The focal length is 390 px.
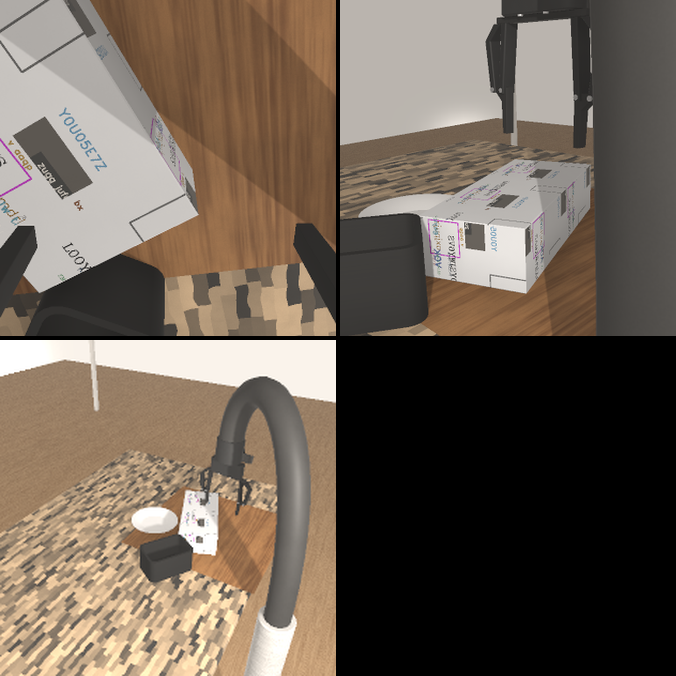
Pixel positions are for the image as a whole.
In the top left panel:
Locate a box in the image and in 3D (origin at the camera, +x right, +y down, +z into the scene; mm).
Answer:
(2, 77), at (-81, -45, 191)

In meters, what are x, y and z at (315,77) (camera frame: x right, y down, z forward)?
(0.097, -0.060, 0.254)

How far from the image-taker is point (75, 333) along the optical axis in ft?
1.122

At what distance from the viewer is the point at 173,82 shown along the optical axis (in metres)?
0.256

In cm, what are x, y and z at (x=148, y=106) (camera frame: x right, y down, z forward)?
(-1.2, -3.9, 24.2)

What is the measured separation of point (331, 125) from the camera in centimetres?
26.8

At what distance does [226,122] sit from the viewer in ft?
0.876

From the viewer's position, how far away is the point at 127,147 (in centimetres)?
20.5

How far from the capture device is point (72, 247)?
231 millimetres

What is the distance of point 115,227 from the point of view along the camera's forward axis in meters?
0.226

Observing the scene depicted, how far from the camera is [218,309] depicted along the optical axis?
1.102ft
